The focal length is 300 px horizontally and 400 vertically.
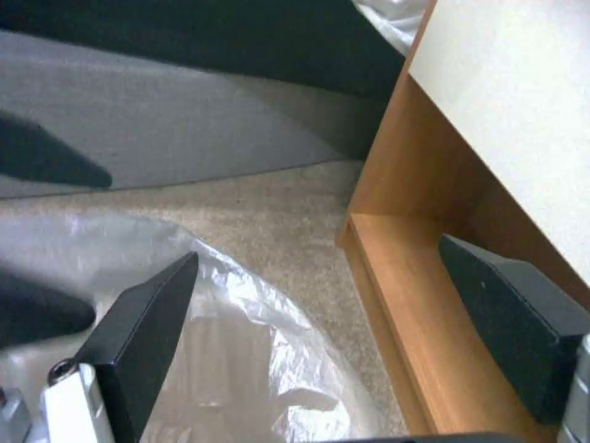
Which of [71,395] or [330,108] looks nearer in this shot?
[71,395]

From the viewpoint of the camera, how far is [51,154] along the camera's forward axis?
1.428 ft

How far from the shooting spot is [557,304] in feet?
0.26

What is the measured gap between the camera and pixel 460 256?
113 mm

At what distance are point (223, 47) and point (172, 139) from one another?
148 mm

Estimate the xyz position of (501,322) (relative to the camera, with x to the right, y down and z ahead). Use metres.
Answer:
(0.063, 0.023, 0.091)

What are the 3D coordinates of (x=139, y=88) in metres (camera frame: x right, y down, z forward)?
(-0.227, -0.148, 0.434)

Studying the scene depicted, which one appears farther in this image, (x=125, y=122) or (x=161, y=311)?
(x=125, y=122)

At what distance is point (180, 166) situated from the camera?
54.0 centimetres

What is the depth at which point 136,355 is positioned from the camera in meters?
0.08

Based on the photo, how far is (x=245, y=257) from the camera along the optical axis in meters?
0.52

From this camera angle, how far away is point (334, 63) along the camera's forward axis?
510mm

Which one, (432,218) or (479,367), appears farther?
(432,218)

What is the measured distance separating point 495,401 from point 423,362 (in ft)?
0.34

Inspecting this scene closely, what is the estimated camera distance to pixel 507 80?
0.935 feet

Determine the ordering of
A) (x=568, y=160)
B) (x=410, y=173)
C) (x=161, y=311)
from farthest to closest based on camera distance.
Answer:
(x=410, y=173) → (x=568, y=160) → (x=161, y=311)

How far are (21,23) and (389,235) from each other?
1.854 ft

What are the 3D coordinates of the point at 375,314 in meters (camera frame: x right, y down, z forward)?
(0.133, 0.113, 0.493)

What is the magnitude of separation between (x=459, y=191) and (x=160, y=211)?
576mm

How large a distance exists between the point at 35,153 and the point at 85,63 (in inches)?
5.29

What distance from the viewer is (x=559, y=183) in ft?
0.82

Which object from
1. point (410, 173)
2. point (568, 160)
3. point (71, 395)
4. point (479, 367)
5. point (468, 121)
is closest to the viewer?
point (71, 395)

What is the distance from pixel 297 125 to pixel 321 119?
0.06 metres
